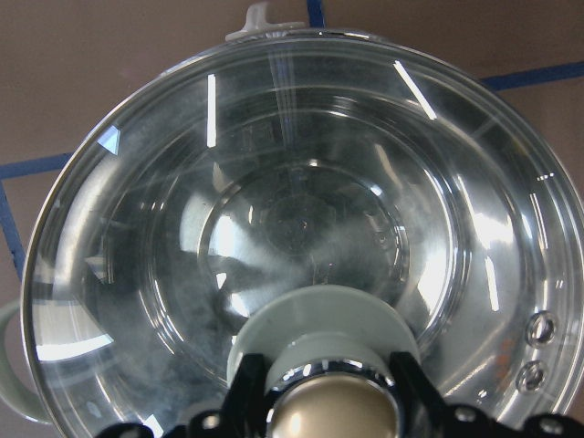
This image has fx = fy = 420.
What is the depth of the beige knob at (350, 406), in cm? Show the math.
True size ~ 3.5 cm
Endpoints: (276, 406), (392, 406)
Size in the image = 392 - 276 = 116 px
Depth = focal length * true size / size in the image = 420 * 3.5 / 116 = 12.7 cm
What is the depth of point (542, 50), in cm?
28.5
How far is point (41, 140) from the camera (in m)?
0.29
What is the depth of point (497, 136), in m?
0.17
